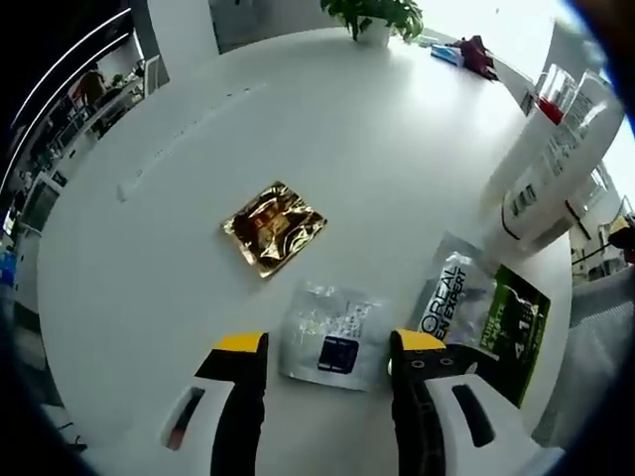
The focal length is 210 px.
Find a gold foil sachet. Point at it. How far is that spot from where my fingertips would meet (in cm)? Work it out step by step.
Where the fingertips would meet: pixel (317, 318), depth ≈ 12.4 cm
Gold foil sachet: pixel (272, 226), depth ≈ 15.8 cm
Ahead = object depth - fingertip depth = 15.8 - 12.4 = 3.4 cm
Right of the fingertips ≈ -3.5 cm
Down from the fingertips ≈ -5.9 cm
Distance = √(ahead² + right² + down²) = √(3.4² + (-3.5)² + (-5.9)²) = 7.7 cm
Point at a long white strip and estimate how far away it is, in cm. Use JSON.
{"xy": [182, 136], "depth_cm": 23.5}
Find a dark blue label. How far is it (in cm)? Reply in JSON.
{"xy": [338, 356], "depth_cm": 11.6}
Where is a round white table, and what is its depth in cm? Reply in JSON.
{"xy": [148, 257], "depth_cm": 14.9}
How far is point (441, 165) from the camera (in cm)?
19.1
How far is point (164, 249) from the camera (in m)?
0.153
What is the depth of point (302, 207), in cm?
16.6
